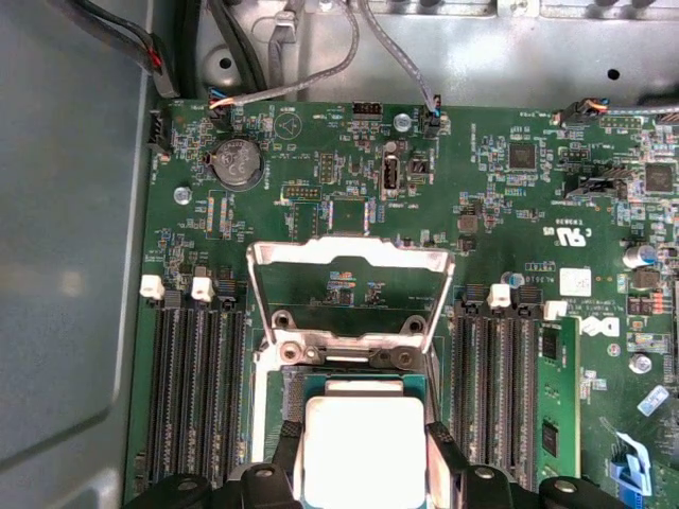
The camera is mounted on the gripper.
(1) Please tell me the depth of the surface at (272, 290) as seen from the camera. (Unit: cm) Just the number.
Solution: 17.8
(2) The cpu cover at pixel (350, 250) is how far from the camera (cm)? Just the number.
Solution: 17.5
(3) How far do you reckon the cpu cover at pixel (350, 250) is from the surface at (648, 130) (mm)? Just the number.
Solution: 139
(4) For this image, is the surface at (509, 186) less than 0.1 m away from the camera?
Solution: No.
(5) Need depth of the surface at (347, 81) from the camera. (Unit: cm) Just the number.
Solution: 20.0
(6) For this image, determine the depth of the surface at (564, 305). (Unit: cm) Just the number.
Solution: 15.4
